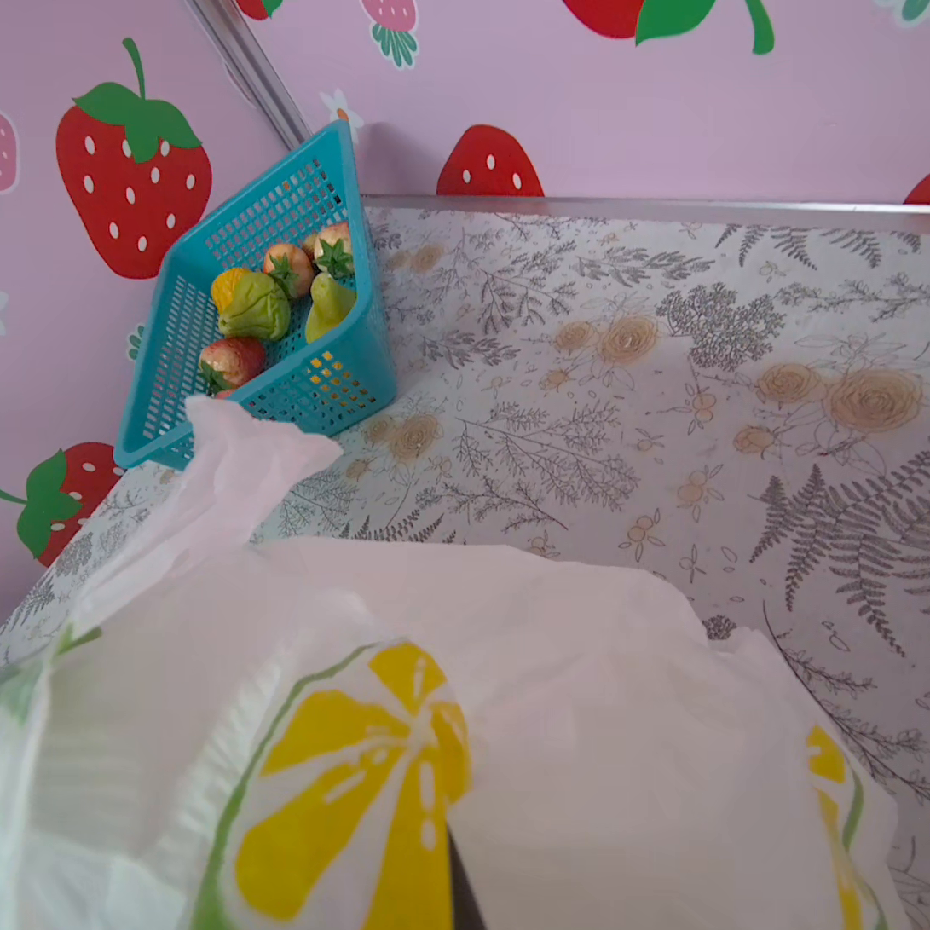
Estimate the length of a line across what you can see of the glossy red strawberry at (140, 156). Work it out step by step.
Physical size ≈ 16.1 cm
Edge pixels: (73, 203), (187, 124)
Size in pixels = √((187 - 73)² + (203 - 124)²) = 139 px
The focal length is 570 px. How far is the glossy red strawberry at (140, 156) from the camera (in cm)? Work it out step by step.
Distance from the camera = focal length × physical size / size in pixels = 570 × 16.1 / 139 = 66.0 cm
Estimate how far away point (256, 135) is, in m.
0.734
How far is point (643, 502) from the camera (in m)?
0.342
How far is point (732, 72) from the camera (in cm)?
37.7
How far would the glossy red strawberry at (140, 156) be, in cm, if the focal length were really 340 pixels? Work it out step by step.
Distance from the camera = focal length × physical size / size in pixels = 340 × 16.1 / 139 = 39.4 cm
